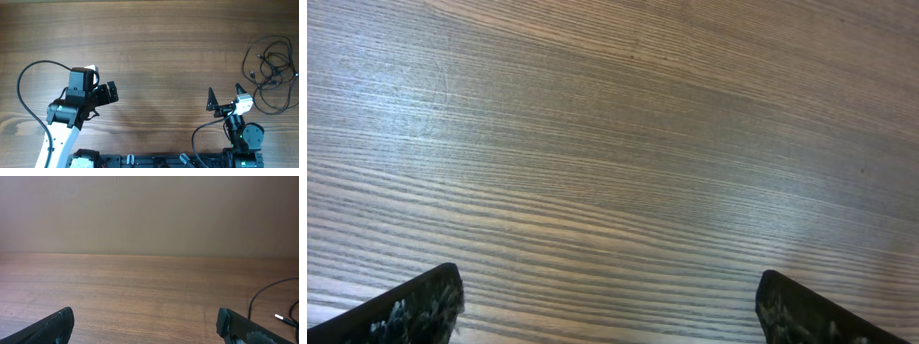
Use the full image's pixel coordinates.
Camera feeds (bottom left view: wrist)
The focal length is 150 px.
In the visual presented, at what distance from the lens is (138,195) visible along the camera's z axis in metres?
0.56

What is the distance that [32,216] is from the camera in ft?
2.17

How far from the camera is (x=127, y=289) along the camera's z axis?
1.432 feet

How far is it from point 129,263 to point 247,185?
48.9 centimetres

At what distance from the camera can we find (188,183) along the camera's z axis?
521 millimetres

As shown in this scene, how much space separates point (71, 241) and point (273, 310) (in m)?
0.75

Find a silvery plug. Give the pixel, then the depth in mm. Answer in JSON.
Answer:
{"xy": [280, 316], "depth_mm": 317}

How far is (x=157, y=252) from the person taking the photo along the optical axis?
655mm

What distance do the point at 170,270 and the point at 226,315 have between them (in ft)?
1.45

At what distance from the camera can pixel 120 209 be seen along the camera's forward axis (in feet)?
1.96

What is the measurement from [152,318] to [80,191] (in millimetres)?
543

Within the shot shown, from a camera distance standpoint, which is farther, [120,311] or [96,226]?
[96,226]

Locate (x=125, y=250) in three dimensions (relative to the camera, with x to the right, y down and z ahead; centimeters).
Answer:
(-10.0, -3.9, 67.5)

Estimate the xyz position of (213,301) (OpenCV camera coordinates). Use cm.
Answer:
(16.2, 10.4, 37.6)

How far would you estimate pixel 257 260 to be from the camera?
0.57m

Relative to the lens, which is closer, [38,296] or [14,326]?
[14,326]

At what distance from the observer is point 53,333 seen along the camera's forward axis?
2.94 inches

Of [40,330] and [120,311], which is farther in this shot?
[120,311]
